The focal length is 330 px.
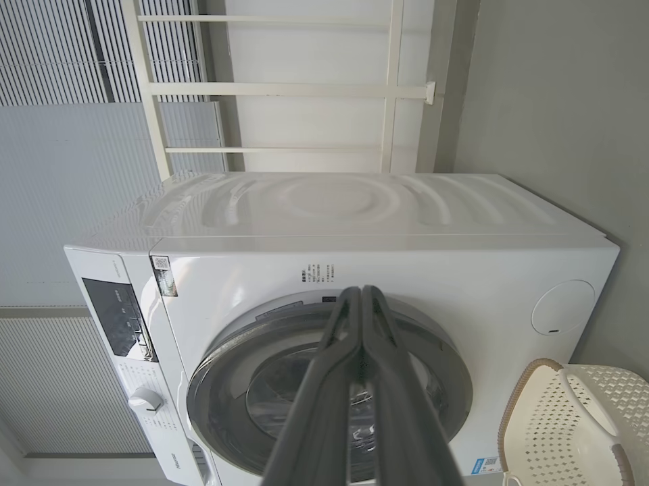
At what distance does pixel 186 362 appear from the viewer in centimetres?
48.0

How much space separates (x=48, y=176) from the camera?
1.22 meters

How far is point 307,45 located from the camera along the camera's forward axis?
1035 mm

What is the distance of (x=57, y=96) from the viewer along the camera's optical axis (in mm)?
1105

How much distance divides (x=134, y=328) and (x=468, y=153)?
0.98 metres

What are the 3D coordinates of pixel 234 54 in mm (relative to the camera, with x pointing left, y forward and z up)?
(280, 1044, 591)

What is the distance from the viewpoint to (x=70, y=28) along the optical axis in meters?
1.02

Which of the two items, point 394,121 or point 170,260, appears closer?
point 170,260

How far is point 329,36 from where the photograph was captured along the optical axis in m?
1.03

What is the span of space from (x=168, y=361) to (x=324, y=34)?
3.319 ft

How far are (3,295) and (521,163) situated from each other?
77.96 inches

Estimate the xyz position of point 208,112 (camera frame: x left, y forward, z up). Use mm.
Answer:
(381, 1112, 431)

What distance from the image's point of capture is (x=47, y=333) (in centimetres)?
152.6

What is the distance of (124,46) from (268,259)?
41.60 inches

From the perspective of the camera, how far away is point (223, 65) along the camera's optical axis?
1.06 metres

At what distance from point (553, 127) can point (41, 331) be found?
203.1cm

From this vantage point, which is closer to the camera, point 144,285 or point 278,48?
point 144,285

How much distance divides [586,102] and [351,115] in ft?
2.40

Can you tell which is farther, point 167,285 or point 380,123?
point 380,123

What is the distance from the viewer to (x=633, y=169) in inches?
17.15

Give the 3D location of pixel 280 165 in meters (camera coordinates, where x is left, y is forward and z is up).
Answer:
(0.154, 1.191, 0.278)
